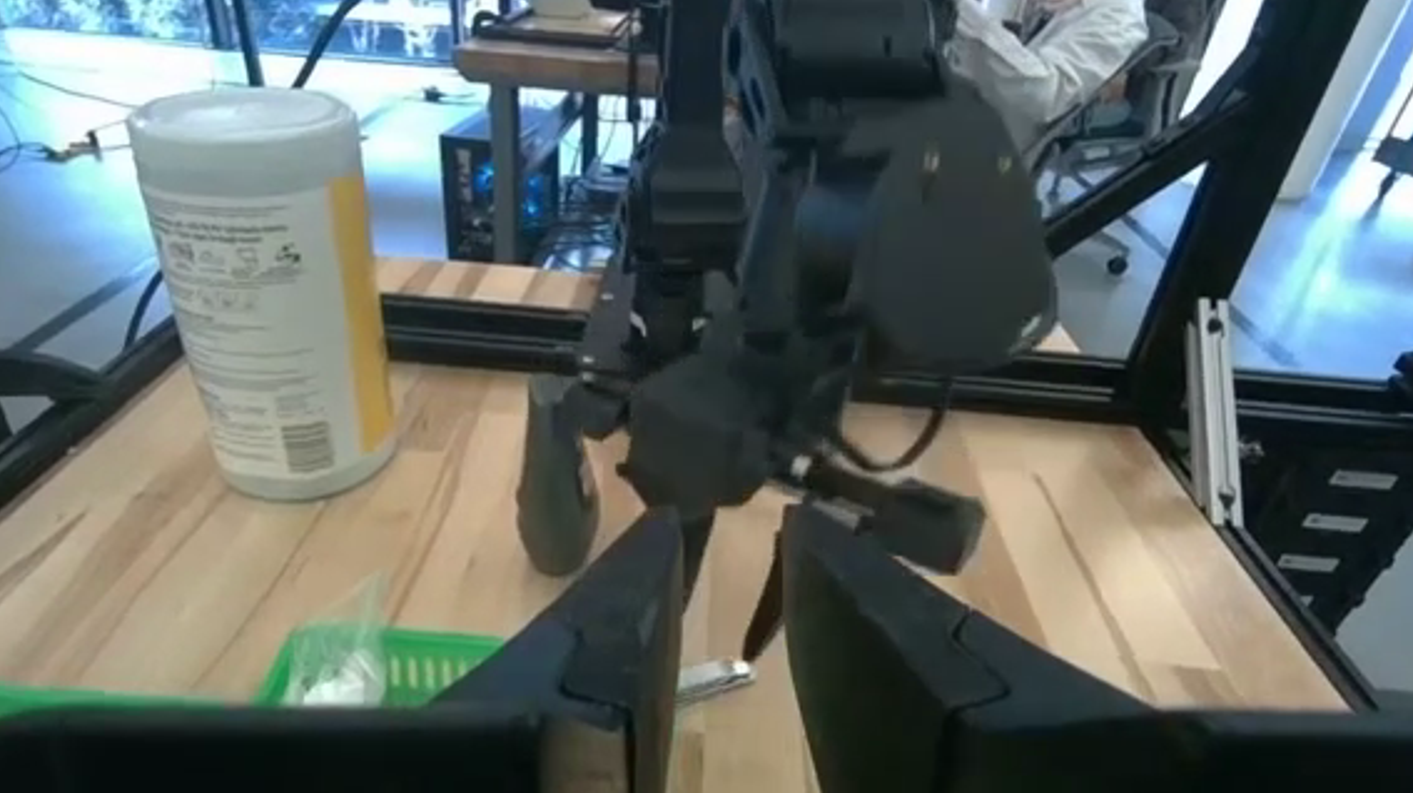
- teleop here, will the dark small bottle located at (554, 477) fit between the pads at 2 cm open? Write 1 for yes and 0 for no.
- 0
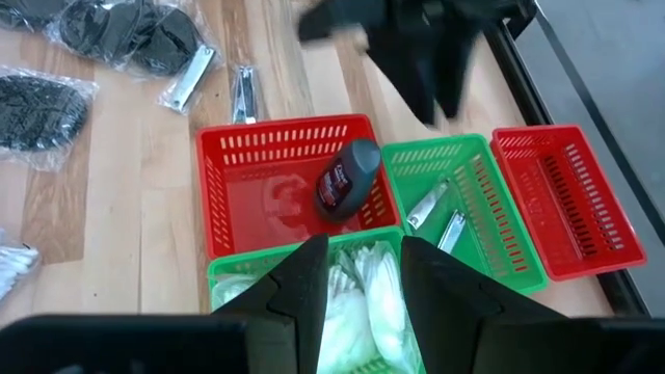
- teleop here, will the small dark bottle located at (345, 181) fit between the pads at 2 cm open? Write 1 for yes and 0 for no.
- 0
